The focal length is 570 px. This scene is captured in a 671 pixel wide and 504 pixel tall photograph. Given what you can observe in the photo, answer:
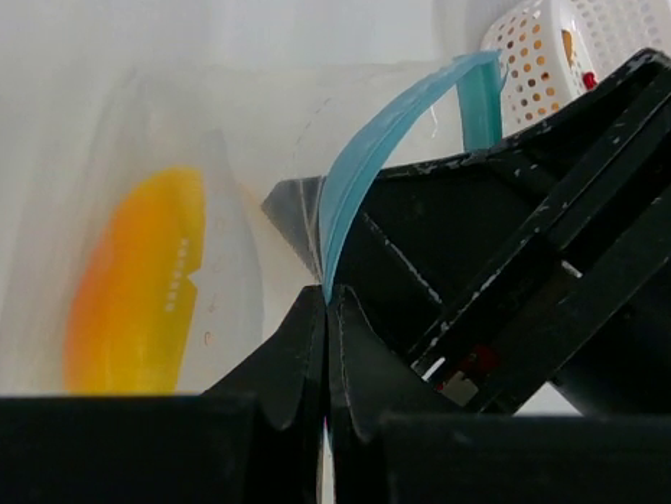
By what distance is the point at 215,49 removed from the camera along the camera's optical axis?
0.31 metres

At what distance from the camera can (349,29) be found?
1.236 feet

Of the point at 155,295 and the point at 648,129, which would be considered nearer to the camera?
the point at 648,129

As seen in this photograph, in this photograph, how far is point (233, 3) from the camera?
32.1 cm

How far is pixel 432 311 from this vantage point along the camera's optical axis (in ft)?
0.50

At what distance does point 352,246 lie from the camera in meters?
0.17

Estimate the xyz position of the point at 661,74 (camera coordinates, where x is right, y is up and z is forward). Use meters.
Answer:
(0.071, 0.039, 0.122)

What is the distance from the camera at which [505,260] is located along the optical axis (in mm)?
133

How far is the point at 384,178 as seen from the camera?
0.16m

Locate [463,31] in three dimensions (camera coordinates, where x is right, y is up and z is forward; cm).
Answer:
(10.5, 18.1, 45.7)

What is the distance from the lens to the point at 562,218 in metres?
0.13

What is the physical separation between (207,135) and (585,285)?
0.23m

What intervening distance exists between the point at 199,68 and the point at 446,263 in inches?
8.32

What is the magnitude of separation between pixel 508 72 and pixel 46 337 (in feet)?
1.19

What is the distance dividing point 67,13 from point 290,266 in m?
0.17

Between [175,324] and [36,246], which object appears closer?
[36,246]

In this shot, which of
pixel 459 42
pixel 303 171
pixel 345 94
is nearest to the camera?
pixel 303 171

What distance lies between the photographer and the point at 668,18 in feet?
1.71

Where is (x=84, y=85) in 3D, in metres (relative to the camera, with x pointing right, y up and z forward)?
(-0.121, 0.080, 0.265)

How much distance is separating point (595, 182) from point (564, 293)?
0.03 meters

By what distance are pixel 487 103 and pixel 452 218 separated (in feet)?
0.21

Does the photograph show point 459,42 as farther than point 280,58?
Yes

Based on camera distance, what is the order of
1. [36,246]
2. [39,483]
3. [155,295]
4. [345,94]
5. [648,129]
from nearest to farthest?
[39,483] → [648,129] → [36,246] → [155,295] → [345,94]
